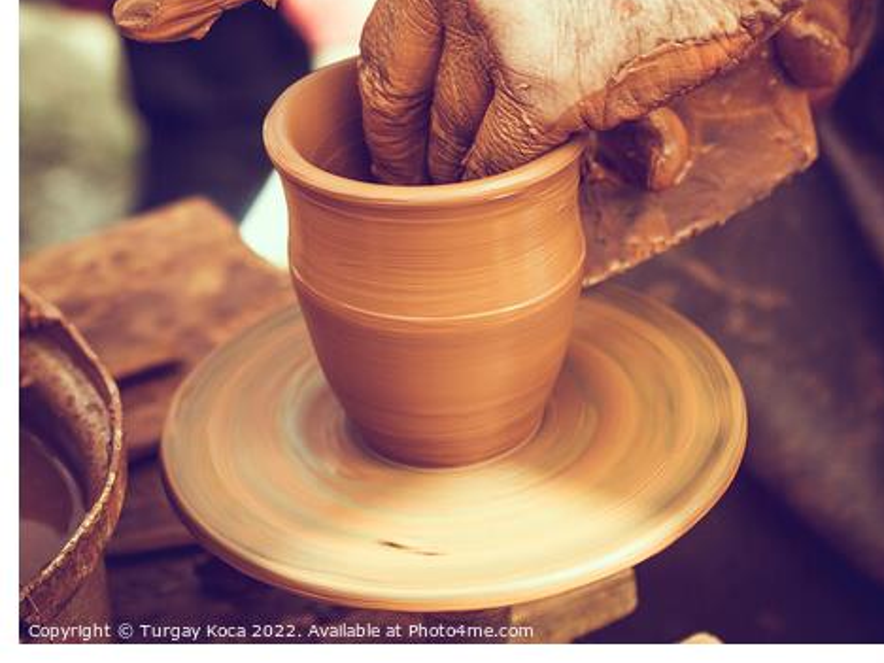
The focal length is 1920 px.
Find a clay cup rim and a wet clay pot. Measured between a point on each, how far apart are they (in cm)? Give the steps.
Clay cup rim: pixel (386, 191), depth ≈ 53.6 cm
Wet clay pot: pixel (427, 284), depth ≈ 55.5 cm
Difference in the image plane ≈ 2.8 cm
Depth difference = 55.5 - 53.6 = 1.9 cm
Total distance = √(difference in the image plane² + depth difference²) = √(2.8² + 1.9²) = 3.4 cm
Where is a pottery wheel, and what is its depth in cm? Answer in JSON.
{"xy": [458, 520], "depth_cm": 57.8}
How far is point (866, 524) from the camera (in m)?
0.705
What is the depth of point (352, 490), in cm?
59.1
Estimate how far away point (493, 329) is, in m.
0.565
